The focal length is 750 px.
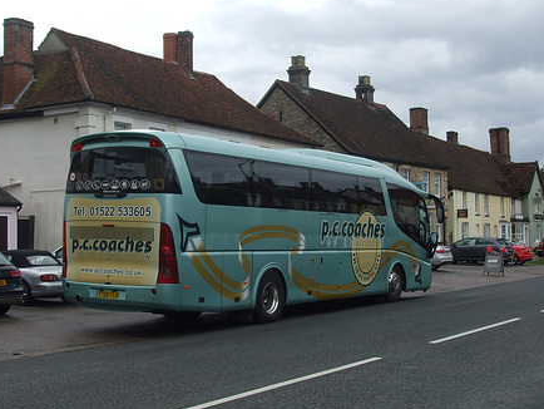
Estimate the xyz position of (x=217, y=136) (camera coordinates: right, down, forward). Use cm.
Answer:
(-239, -300, 3300)

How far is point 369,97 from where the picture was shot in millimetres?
57266

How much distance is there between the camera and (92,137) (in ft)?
44.5

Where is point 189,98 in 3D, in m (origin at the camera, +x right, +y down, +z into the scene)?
(-3.66, -4.72, 33.48)

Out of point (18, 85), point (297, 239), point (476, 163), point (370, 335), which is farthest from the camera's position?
point (476, 163)

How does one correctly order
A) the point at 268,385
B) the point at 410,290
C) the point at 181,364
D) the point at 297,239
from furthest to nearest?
the point at 410,290, the point at 297,239, the point at 181,364, the point at 268,385

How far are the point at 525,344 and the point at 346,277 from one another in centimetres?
674

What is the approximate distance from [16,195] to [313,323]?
18449mm

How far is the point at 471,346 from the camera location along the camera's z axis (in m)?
11.2

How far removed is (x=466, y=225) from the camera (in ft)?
194

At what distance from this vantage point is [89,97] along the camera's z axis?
87.3 feet

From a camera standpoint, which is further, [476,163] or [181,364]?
[476,163]

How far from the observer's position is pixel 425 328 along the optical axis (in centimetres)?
1363

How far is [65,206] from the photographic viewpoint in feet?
45.6

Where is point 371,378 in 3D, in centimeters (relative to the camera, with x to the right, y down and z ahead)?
(113, 197, 868)

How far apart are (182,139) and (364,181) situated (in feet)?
22.4

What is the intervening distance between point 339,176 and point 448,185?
135ft

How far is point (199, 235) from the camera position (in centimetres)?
1324

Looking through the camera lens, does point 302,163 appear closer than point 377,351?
No

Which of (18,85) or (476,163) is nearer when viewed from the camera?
(18,85)

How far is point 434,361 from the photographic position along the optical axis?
9.82 m

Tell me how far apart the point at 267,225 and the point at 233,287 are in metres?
1.64

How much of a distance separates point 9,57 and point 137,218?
1993 cm
